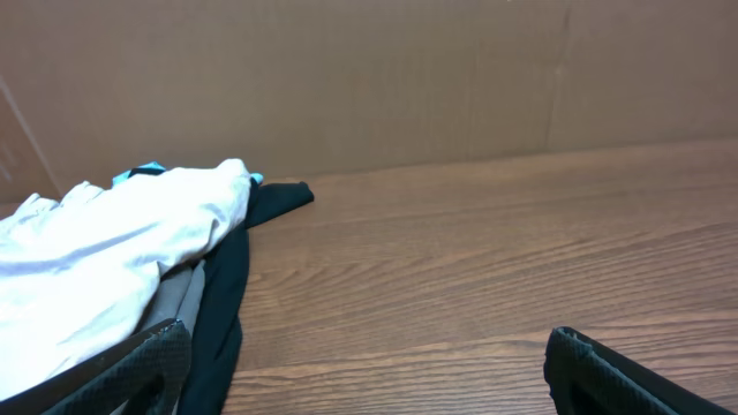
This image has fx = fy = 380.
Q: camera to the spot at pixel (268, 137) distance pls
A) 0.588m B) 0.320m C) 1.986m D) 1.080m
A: A)
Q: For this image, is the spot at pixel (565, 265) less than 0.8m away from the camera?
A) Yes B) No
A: A)
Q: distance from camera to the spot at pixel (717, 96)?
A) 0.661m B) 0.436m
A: A)
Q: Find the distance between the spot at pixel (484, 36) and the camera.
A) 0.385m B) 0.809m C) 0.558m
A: C)
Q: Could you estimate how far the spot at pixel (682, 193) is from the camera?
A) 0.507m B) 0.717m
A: A)
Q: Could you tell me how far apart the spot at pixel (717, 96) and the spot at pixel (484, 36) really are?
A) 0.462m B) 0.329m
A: A)
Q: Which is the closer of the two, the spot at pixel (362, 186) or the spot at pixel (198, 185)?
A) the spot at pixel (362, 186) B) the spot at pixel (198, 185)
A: B)
